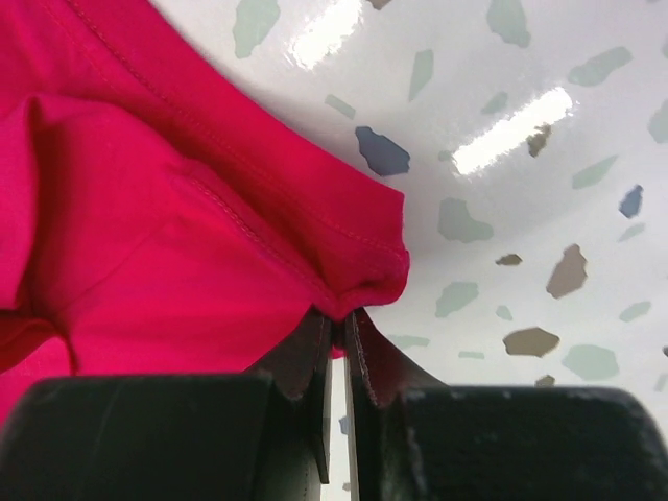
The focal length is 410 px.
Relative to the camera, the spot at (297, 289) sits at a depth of 151 mm.
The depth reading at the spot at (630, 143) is 127 mm.
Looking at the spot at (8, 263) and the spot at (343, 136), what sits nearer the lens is the spot at (343, 136).
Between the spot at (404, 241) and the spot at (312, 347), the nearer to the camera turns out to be the spot at (312, 347).
